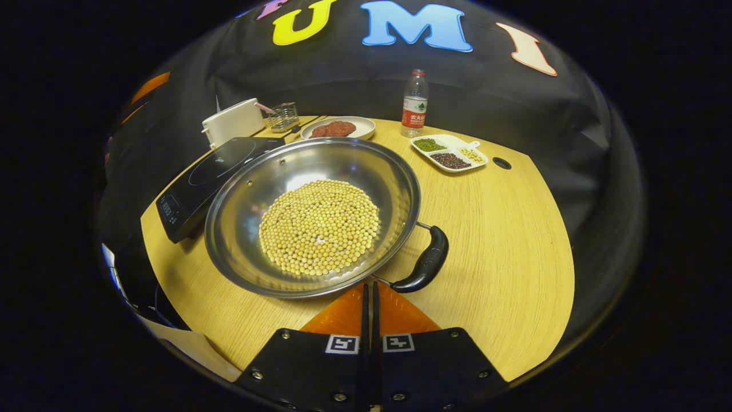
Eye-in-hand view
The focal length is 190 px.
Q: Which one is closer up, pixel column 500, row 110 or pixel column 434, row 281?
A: Pixel column 434, row 281.
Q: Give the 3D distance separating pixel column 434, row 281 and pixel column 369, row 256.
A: 8.6 centimetres.
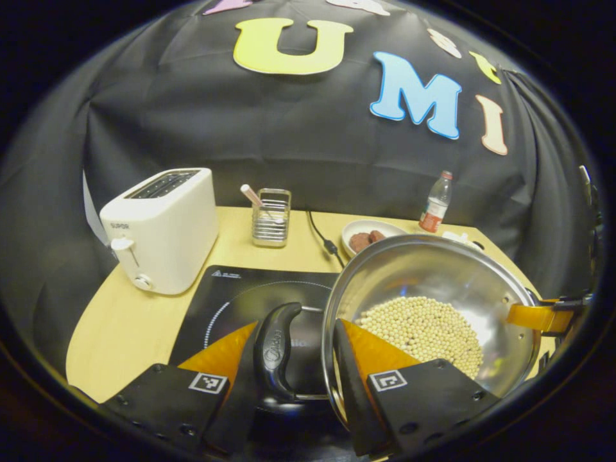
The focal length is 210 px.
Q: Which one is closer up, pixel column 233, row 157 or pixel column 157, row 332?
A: Pixel column 157, row 332.
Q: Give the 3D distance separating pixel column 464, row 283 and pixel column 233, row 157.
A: 61.9 centimetres.
